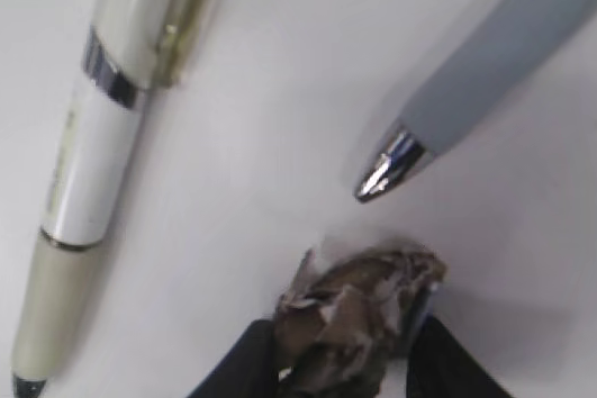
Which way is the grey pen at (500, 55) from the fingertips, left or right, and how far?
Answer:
2.4 cm to the right or so.
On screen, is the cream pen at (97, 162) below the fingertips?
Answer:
No.
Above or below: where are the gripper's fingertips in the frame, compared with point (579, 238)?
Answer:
In the frame, the gripper's fingertips are below point (579, 238).
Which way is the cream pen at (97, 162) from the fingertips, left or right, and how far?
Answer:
4.3 cm to the left or so.
